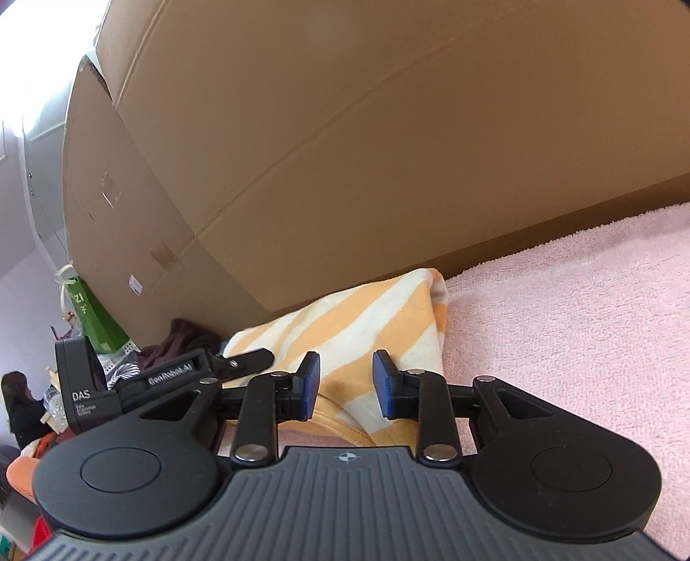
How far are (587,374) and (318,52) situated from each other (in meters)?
0.274

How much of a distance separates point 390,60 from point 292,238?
218 mm

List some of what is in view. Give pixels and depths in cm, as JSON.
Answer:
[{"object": "green bag", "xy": [93, 317], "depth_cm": 83.5}]

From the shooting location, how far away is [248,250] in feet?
1.316

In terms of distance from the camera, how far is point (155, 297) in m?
0.638

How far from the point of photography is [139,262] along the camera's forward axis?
1.859 ft

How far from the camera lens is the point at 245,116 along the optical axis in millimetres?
266

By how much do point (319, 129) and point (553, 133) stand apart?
0.186 meters

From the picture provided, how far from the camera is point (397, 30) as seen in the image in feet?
0.555

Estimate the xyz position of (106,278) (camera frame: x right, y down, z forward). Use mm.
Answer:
(-628, -23, 687)

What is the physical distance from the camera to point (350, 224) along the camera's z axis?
30.9cm

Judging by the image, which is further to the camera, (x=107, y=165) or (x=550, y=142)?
(x=107, y=165)

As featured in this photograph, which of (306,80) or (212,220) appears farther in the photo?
(212,220)

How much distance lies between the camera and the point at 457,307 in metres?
0.235

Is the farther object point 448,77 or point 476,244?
point 476,244

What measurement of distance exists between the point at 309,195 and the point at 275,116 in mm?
85

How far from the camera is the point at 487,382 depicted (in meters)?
0.090

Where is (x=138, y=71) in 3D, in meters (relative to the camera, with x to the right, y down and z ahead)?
(-0.240, -0.252, 0.258)
